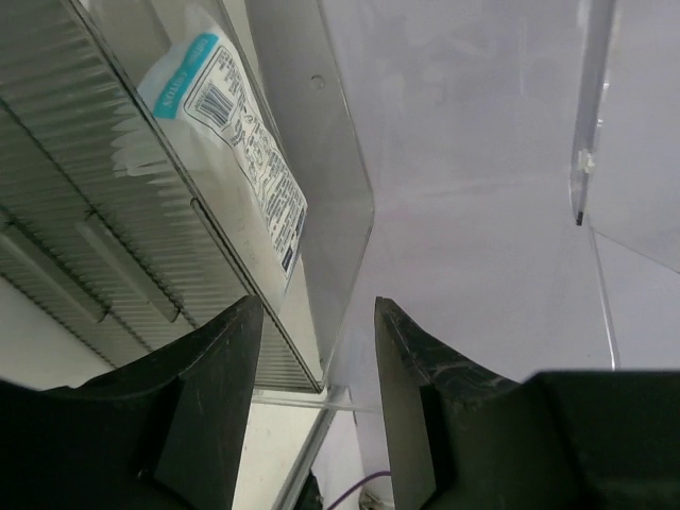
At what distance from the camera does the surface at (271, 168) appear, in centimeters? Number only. 22.0
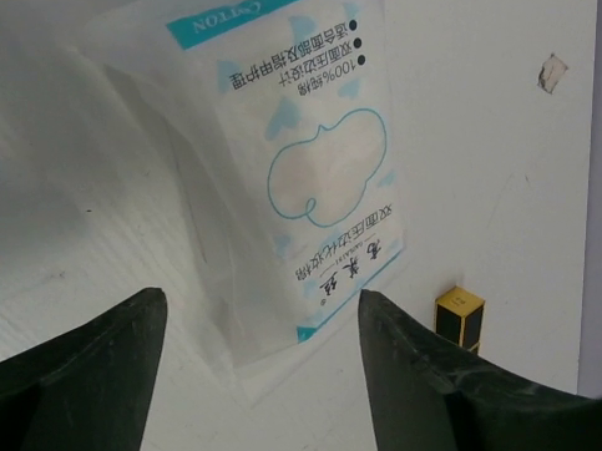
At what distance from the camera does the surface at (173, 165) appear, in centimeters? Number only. 17.6
